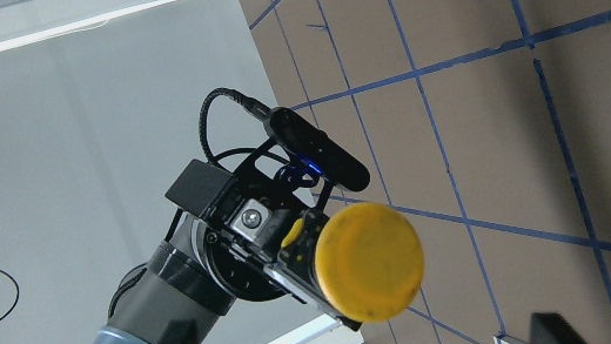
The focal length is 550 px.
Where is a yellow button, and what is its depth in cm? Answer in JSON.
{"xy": [369, 250], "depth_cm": 26.5}
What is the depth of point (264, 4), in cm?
129.4
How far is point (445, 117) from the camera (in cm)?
78.0
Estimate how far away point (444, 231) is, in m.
0.901
